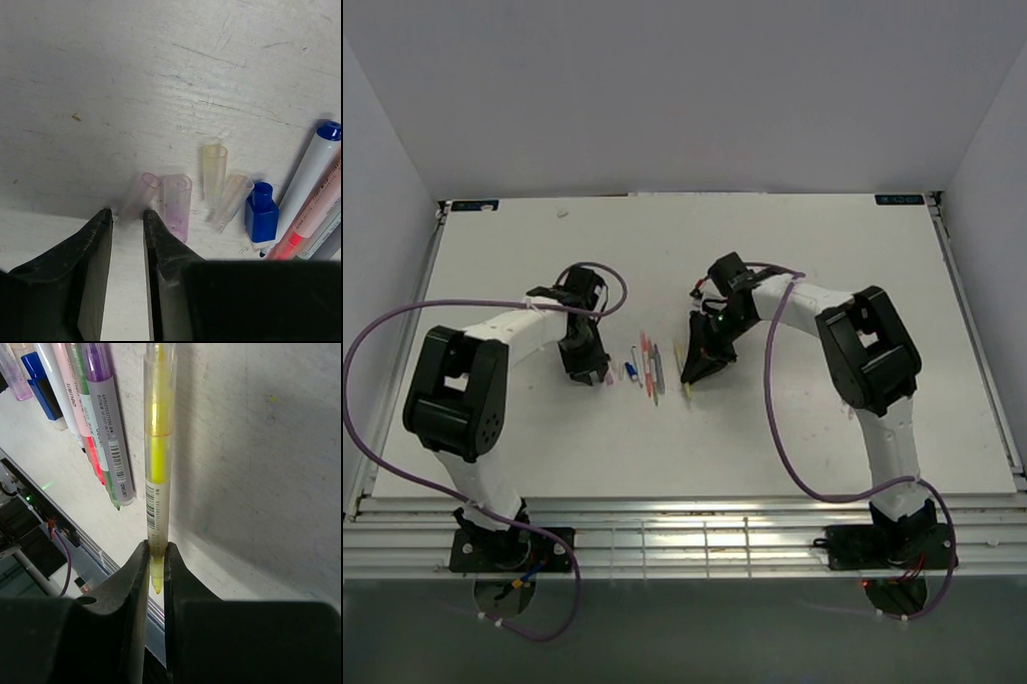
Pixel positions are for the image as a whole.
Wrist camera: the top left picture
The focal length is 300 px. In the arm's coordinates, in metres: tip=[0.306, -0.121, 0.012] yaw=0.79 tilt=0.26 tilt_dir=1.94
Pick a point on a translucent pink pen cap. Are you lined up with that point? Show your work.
Translucent pink pen cap: at (142, 191)
Where the gripper would land: (126, 214)
Error right in the picture ≈ 0.007 m
Error up in the picture ≈ 0.016 m
Picture right, in the arm's axes = (cos(yaw), sin(yaw)) = (cos(0.79), sin(0.79)) = (0.704, 0.710)
Picture up, in the arm's axes = (-sin(yaw), cos(yaw)) = (-0.710, 0.704)
Move = error right × picture right + error up × picture up = 0.007 × (0.704, 0.710) + 0.016 × (-0.710, 0.704) = (-0.006, 0.016) m
Target = tip + move = (0.306, -0.121) + (-0.006, 0.016) = (0.300, -0.105) m
Length of the move = √((-0.006)² + 0.016²) = 0.017 m
Lined up (within 0.02 m)? 0.017 < 0.02, so yes
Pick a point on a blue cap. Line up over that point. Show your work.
Blue cap: at (262, 213)
Where the gripper would land: (126, 214)
Error right in the picture ≈ 0.063 m
Error up in the picture ≈ 0.007 m
Picture right, in the arm's axes = (cos(yaw), sin(yaw)) = (cos(0.79), sin(0.79)) = (0.704, 0.710)
Picture up, in the arm's axes = (-sin(yaw), cos(yaw)) = (-0.710, 0.704)
Move = error right × picture right + error up × picture up = 0.063 × (0.704, 0.710) + 0.007 × (-0.710, 0.704) = (0.039, 0.050) m
Target = tip + move = (0.306, -0.121) + (0.039, 0.050) = (0.345, -0.071) m
Length of the move = √(0.039² + 0.050²) = 0.063 m
Lined up to begin with (within 0.02 m)? 0.063 ≥ 0.02, so no
